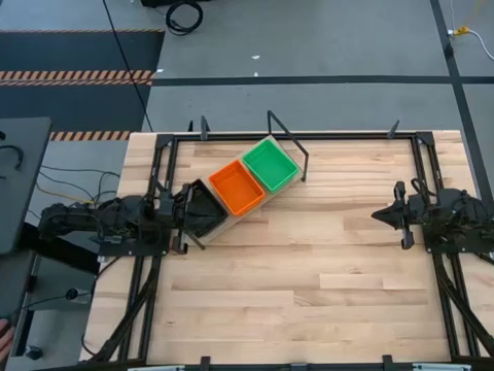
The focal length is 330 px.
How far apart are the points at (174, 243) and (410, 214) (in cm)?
60.0
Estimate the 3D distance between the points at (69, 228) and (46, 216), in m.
0.066
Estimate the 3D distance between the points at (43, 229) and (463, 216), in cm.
110.4
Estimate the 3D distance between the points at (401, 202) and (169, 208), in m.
0.598
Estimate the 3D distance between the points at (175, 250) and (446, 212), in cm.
67.0
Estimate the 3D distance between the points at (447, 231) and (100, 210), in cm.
94.8
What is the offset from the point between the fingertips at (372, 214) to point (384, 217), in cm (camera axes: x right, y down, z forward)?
2.9, 0.7, -1.7
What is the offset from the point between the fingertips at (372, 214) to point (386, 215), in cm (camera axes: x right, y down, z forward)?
3.4, 0.1, -1.7
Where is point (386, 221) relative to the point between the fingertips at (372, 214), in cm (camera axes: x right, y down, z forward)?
3.9, 1.7, -0.2
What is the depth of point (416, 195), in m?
0.824
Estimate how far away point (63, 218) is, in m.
0.857
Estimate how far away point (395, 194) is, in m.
0.946
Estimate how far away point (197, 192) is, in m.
0.915
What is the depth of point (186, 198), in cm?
87.8
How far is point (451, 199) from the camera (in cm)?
79.0
